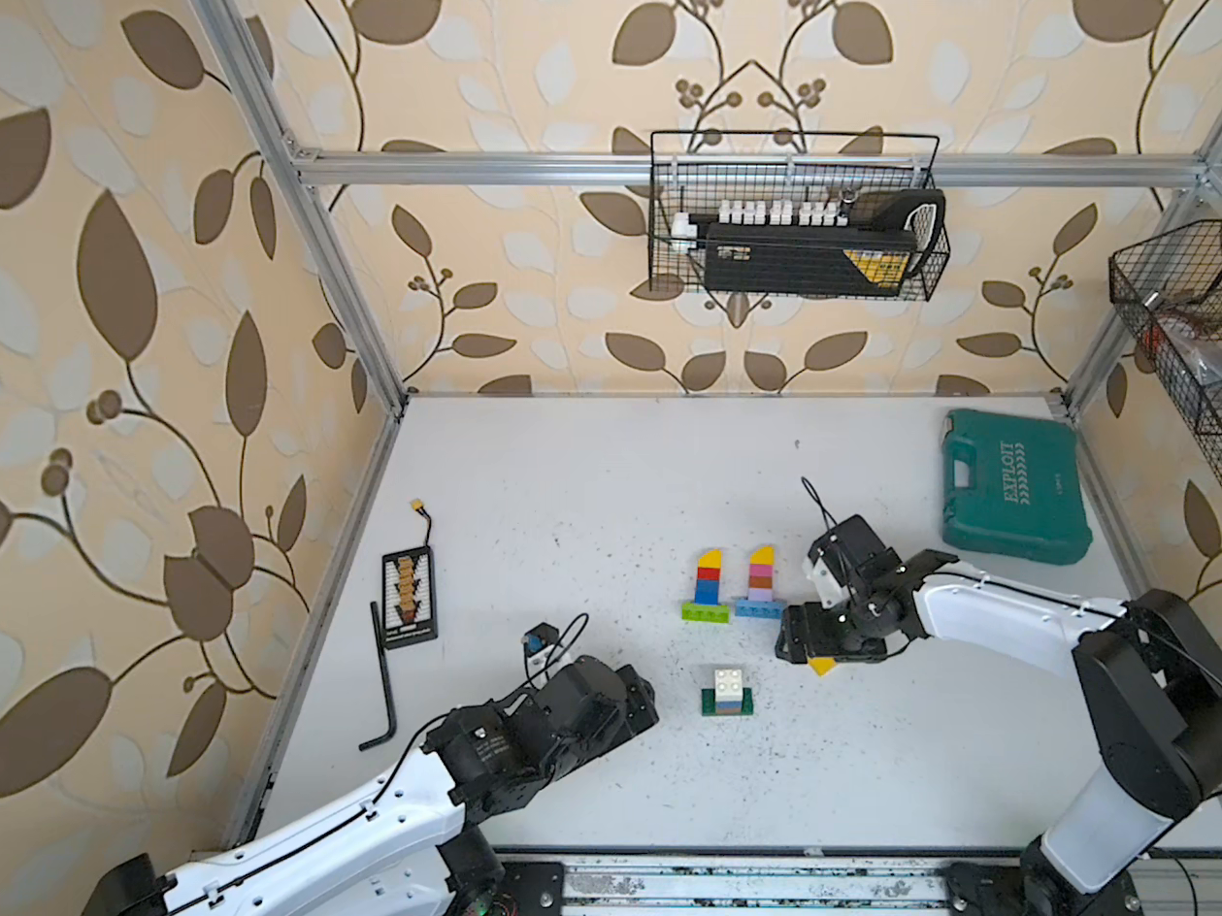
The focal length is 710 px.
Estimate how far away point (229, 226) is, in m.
0.839
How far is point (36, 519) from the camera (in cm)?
60.0
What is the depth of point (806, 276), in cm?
87.3
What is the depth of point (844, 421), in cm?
120.9
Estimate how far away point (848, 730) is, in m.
0.876
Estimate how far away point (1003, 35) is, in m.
0.823
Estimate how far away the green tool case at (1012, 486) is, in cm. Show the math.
Real size ≈ 21.3 cm
Endpoints: (940, 481), (1084, 492)
Size in pixels = sqrt((1084 - 940)^2 + (492 - 481)^2) = 144 px
Depth = focal length * real size / size in pixels = 710 * 21.3 / 144 = 105.0 cm
